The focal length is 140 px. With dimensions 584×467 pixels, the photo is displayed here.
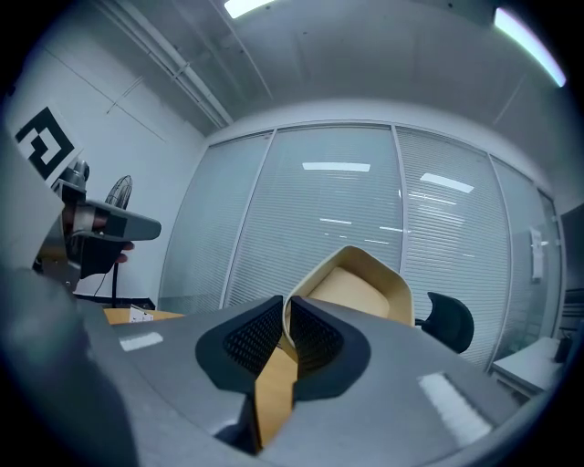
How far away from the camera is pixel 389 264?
634 mm

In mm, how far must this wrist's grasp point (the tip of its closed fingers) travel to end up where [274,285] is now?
764

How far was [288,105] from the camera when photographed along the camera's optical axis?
120.2 centimetres

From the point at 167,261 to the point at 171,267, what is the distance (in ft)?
0.43

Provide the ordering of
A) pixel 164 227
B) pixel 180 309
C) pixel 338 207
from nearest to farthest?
pixel 338 207 < pixel 180 309 < pixel 164 227

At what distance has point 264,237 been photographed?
0.91 meters

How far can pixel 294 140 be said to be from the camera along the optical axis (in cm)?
104.5

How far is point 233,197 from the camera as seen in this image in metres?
1.10

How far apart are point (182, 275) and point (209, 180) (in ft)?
3.34

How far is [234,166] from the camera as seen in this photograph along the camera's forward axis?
1204mm

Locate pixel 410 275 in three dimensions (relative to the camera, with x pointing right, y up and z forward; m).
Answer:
(0.632, -0.237, 0.582)

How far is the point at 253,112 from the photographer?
138.2 centimetres

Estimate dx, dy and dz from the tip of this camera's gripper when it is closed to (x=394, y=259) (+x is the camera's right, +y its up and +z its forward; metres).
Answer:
(0.561, -0.098, 0.527)

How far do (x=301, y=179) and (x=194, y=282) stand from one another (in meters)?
1.23

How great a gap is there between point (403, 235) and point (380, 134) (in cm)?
78.8

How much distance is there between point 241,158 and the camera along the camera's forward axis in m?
1.20

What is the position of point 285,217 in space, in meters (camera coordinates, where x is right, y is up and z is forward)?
(-0.042, 0.091, 0.896)

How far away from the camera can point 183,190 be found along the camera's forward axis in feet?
4.68

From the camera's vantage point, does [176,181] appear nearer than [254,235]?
No

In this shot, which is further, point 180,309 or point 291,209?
point 180,309

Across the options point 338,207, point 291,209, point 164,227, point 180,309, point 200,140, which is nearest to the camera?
point 338,207

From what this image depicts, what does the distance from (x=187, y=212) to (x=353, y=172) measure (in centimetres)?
162.3

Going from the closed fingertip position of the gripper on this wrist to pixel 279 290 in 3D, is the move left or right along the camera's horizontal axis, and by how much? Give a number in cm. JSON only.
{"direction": "left", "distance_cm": 6.5}

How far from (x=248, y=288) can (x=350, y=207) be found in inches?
32.75

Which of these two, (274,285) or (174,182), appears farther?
(174,182)

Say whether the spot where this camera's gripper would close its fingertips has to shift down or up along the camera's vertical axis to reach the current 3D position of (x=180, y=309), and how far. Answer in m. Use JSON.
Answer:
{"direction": "down", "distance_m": 0.716}

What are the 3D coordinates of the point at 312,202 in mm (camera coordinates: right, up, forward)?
(134, 188, 860)
